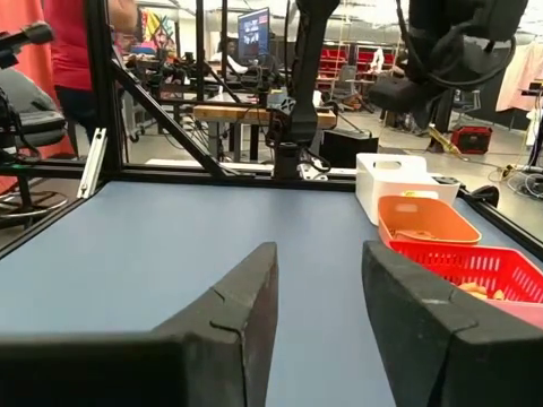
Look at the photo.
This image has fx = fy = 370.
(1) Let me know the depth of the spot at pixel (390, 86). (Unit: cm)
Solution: 46.8 centimeters
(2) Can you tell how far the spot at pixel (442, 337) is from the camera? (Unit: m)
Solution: 0.061 meters
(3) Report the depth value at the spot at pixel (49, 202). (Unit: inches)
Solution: 107.2 inches
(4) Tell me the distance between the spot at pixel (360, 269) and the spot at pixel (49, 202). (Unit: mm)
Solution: 2848 millimeters
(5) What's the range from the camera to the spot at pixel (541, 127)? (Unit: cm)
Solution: 334.0 centimeters
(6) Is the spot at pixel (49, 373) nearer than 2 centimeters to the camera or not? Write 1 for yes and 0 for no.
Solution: 0
